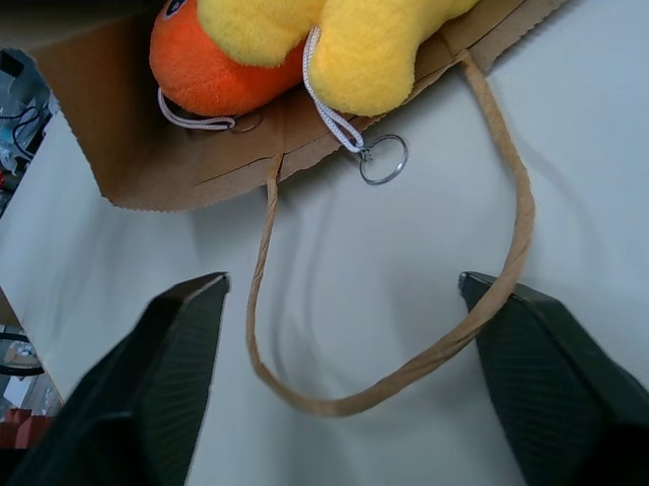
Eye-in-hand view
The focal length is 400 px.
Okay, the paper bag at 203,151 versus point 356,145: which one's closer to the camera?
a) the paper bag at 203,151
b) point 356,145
b) point 356,145
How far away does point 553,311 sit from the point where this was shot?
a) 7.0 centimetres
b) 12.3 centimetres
a) 7.0 centimetres
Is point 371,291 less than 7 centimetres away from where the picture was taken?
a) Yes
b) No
b) No
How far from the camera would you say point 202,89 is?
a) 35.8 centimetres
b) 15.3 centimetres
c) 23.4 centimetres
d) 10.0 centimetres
b) 15.3 centimetres
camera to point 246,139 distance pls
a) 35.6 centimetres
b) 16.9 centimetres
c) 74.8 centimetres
b) 16.9 centimetres
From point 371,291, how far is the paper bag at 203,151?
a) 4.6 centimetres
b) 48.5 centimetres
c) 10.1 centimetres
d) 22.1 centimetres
c) 10.1 centimetres
